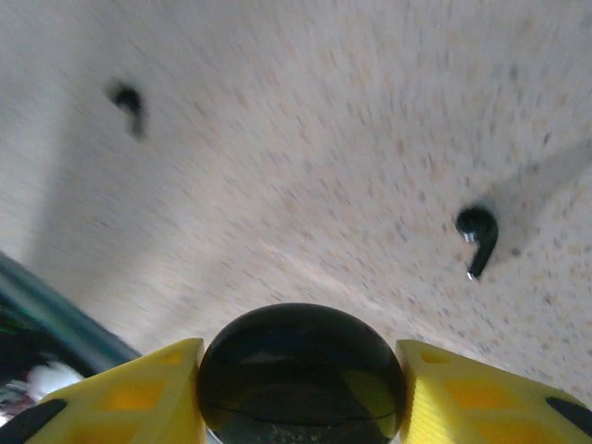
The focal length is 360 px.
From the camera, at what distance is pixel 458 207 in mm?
162

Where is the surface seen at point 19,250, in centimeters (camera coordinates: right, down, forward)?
(-24.6, 2.2, 31.8)

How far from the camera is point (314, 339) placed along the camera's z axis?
70mm

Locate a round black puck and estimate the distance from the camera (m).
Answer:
[301,378], 0.070 m

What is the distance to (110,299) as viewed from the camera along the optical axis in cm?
27.9

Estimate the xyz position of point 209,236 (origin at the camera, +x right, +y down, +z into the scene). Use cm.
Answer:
(-5.4, 0.7, 22.5)

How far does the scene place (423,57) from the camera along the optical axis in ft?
0.51

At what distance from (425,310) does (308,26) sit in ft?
0.49

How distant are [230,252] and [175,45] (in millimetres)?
124

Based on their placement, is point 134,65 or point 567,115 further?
point 134,65

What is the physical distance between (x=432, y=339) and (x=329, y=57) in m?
0.15

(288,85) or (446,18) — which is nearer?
(446,18)

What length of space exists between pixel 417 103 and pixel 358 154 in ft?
0.11

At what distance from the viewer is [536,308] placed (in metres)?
0.16

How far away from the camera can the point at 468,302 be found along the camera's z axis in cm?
16.9

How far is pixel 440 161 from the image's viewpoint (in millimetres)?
161

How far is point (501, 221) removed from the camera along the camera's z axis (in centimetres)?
15.6

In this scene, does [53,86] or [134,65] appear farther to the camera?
[53,86]
